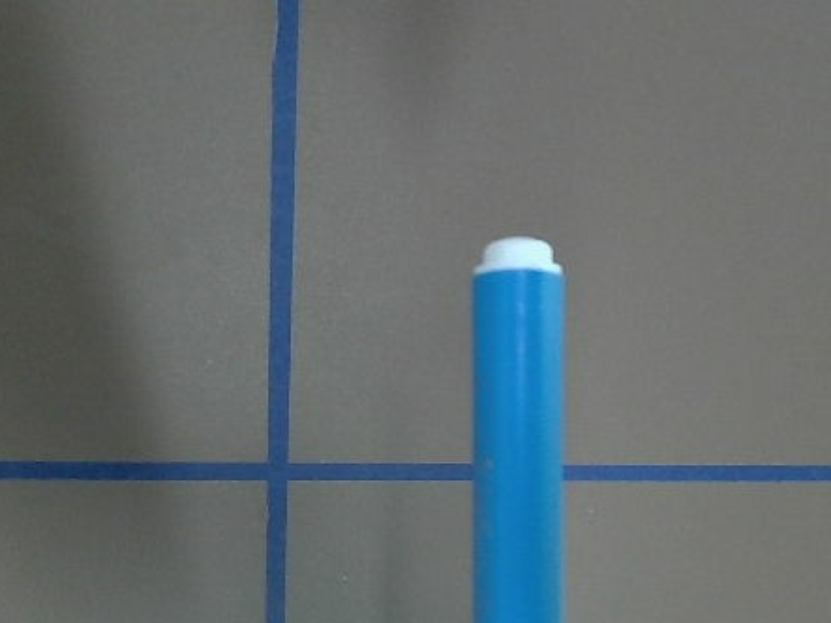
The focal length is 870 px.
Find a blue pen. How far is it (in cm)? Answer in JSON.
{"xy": [518, 280], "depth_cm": 13.2}
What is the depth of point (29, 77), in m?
0.340
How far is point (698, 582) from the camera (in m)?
0.500
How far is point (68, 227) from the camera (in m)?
0.366
